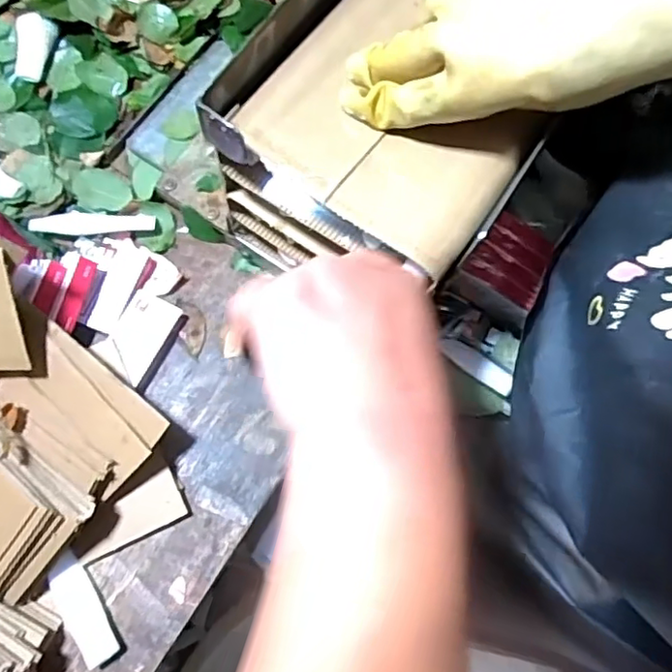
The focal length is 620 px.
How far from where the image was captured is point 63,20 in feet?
1.673

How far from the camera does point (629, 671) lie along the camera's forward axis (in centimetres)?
37.1

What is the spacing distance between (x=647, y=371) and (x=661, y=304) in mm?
51

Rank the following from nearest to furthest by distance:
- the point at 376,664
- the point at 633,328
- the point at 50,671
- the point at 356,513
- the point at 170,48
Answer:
the point at 376,664
the point at 356,513
the point at 633,328
the point at 50,671
the point at 170,48

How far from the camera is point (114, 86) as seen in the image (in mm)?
525

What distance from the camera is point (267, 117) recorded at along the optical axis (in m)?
0.347

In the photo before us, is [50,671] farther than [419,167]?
Yes

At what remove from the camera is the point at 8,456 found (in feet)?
1.280

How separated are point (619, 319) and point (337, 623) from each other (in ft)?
0.630

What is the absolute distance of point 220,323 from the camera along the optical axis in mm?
476

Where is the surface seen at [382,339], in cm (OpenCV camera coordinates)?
(1.8, 0.1, 23.2)

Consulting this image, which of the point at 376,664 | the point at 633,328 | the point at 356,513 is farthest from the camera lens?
the point at 633,328

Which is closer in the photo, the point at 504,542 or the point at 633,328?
the point at 633,328

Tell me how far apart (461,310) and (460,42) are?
0.752 ft

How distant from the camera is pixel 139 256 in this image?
18.97 inches

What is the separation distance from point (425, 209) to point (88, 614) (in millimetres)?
339

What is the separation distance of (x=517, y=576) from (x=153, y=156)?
0.407 meters

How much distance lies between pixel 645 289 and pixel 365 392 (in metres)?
0.164

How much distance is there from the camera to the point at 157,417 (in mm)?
407

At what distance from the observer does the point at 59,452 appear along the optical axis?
0.406 meters

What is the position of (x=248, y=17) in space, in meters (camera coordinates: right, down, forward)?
(-0.075, -0.272, 0.529)

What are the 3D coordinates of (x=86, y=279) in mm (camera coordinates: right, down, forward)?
(-183, -41, 453)

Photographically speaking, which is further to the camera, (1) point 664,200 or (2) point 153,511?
(2) point 153,511
